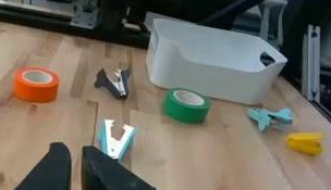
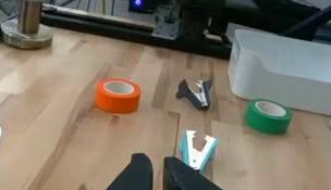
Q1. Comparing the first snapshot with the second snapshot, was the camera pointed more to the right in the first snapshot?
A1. Yes

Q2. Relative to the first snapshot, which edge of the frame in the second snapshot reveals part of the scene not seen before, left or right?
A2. Left

